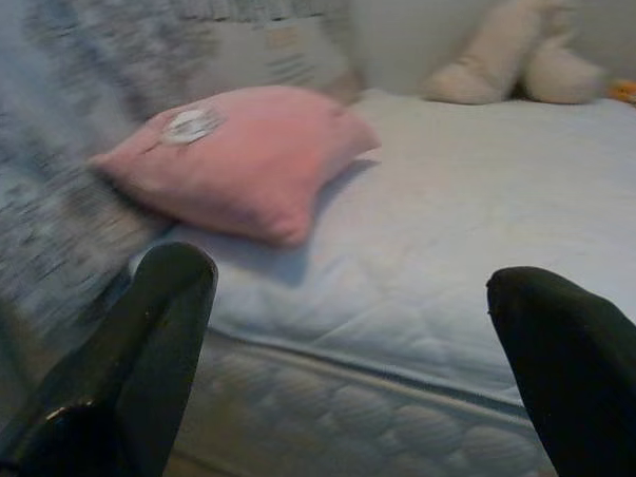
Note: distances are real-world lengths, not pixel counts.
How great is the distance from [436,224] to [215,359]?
1.038ft

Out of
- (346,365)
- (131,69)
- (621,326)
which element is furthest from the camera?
(131,69)

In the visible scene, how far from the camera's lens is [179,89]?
67.7 centimetres

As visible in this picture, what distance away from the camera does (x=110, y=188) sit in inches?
20.09

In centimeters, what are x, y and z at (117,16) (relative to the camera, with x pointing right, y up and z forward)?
(-26.7, 29.6, 57.2)

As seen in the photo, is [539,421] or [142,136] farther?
[142,136]

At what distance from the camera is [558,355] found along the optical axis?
0.07 m

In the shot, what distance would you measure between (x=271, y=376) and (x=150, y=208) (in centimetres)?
26.2

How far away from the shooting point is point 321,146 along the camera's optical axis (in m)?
0.54

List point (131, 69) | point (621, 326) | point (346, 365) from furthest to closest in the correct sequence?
1. point (131, 69)
2. point (346, 365)
3. point (621, 326)

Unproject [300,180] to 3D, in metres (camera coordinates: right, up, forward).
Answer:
(-0.020, 0.063, 0.477)

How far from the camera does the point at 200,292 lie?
0.292ft

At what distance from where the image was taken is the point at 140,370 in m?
0.06

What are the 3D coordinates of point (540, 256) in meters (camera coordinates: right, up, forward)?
(0.252, -0.021, 0.487)

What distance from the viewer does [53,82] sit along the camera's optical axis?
0.48 metres

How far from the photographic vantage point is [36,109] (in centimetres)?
45.8

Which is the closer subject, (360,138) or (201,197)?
(201,197)

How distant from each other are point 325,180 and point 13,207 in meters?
0.33

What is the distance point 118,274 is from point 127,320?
457 mm

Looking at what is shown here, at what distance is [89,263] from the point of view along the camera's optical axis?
1.489 feet

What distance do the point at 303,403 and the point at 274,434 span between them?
0.207ft

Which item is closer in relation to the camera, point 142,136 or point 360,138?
point 142,136

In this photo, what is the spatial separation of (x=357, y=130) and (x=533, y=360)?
60.8 cm
